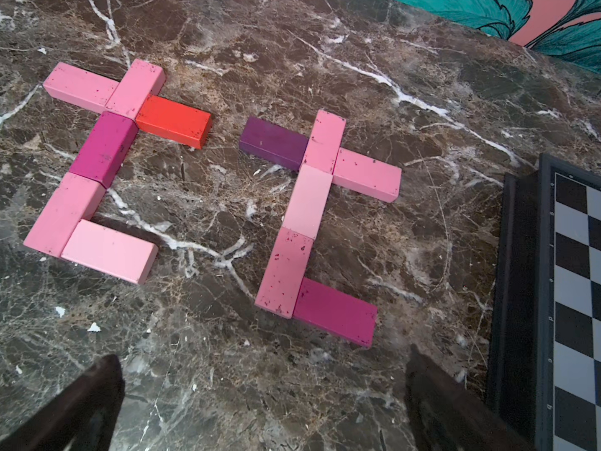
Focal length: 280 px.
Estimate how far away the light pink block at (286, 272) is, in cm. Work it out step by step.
Actual size: about 2.8 cm
Opposite edges: (266, 266), (302, 278)
Size in pixels = sqrt((302 - 266)^2 + (278 - 266)^2) = 38 px
Distance = focal length * actual size / size in pixels = 280 * 2.8 / 38 = 20.6 cm
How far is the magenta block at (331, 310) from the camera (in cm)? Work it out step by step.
Actual size: about 6.1 cm
Opposite edges: (298, 296), (374, 328)
Size in pixels = sqrt((374 - 298)^2 + (328 - 296)^2) = 82 px
Distance = focal length * actual size / size in pixels = 280 * 6.1 / 82 = 20.8 cm
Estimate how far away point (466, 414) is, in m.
0.07
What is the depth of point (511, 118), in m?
0.32
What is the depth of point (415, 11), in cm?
36.0
